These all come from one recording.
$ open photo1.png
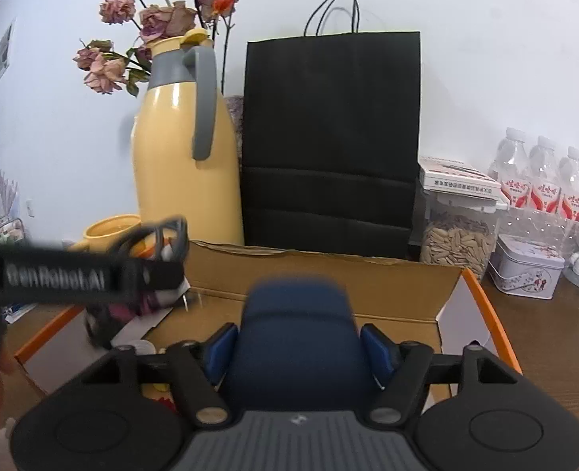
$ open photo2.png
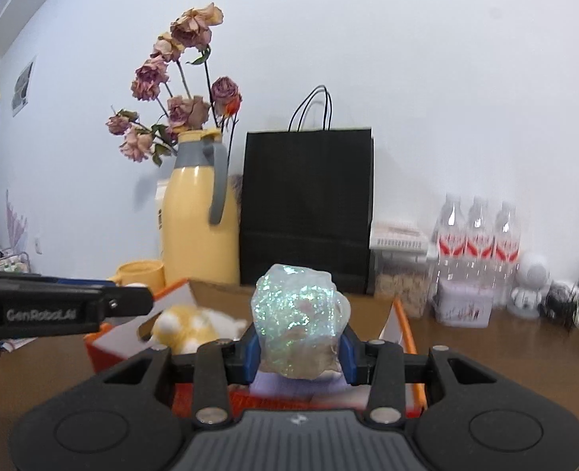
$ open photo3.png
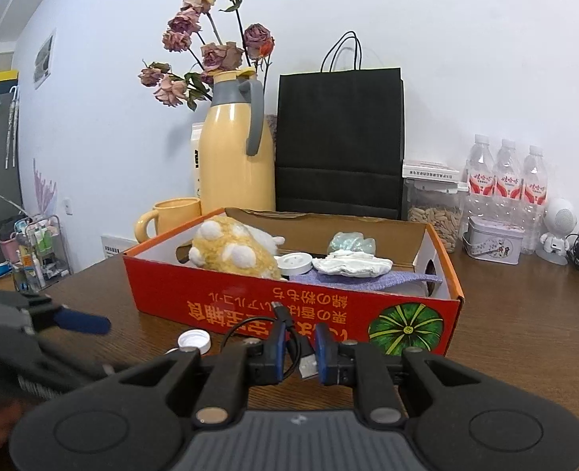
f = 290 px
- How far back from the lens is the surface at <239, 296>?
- roughly 9.6 inches
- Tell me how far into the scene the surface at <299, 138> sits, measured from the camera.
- roughly 22.5 inches
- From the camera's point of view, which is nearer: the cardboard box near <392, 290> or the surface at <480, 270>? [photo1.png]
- the cardboard box near <392, 290>
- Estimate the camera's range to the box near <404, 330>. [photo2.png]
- roughly 11.7 inches
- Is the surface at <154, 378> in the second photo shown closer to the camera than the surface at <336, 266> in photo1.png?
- yes
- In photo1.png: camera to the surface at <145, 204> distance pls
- roughly 13.4 inches
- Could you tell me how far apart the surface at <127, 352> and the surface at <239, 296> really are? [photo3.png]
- roughly 5.1 inches
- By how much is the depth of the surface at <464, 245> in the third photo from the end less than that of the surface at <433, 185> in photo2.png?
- 8.8 inches
